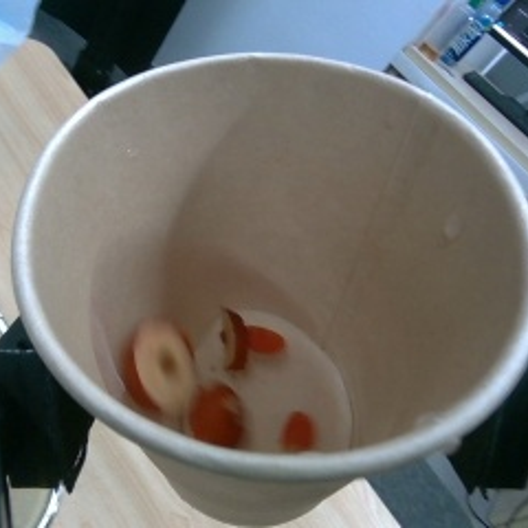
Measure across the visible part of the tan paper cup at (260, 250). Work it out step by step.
Physical size ≈ 7.5 cm
Endpoints: (95, 97), (461, 436)
Size in pixels = √((461 - 95)² + (436 - 97)²) = 499 px
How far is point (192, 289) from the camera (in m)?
0.149
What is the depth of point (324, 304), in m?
0.147
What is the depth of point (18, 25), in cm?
26.6
